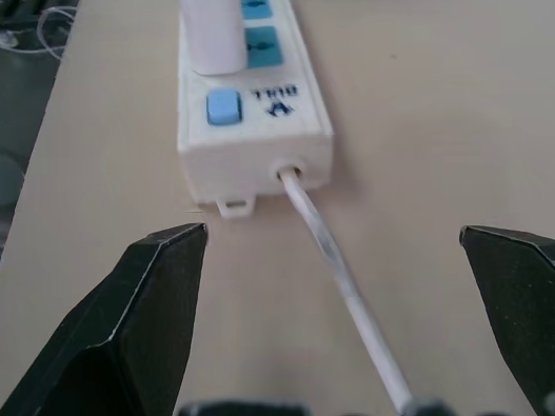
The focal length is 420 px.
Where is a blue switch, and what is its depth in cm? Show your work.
Location: (221, 107)
Edges: (206, 107), (241, 107)
Apparent span = 241 − 206 = 35 px
Real span ≈ 1.4 cm
Distance = focal length × real span / apparent span = 420 × 1.4 / 35 = 16.8 cm
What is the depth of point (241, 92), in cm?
17.7
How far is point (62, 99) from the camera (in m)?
0.23
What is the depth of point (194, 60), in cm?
17.7
